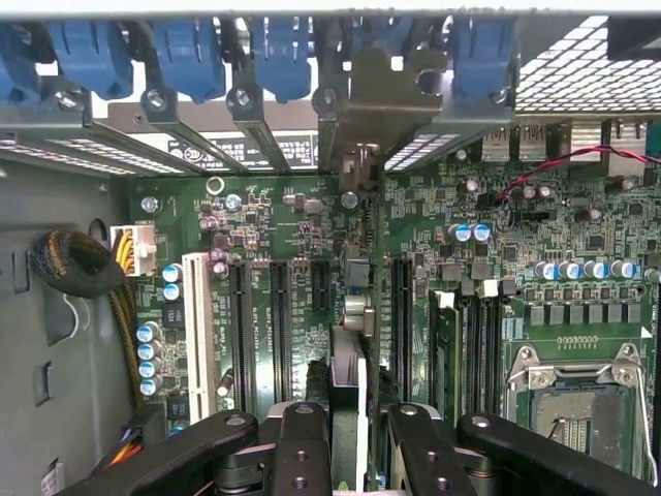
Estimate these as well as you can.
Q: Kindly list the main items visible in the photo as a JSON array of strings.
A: ["green motherboard", "CPU socket", "white expansion slot", "black slots", "capacitors", "blue plastic pieces", "bundled cables", "red and black wire", "metal chassis", "black gripper"]
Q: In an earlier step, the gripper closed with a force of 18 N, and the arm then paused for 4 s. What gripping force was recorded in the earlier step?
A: 18 N
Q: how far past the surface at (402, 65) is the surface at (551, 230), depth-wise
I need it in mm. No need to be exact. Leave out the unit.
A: 120
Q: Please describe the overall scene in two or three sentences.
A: The photo looks into an open computer chassis containing a green circuit board with slots, capacitors and connectors. Blue plastic pieces line the top of the metal case, and bundled cables run along the left side. Black gripper fingers reach in from the bottom edge, near an upright board in the middle.
